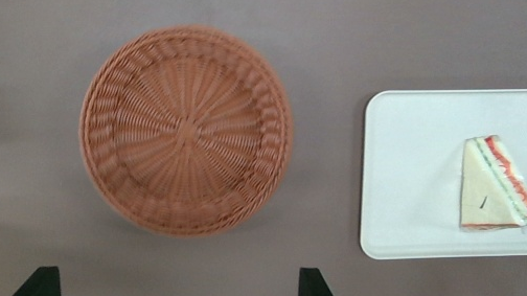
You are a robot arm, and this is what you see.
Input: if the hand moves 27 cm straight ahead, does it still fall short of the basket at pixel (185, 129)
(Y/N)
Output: Y
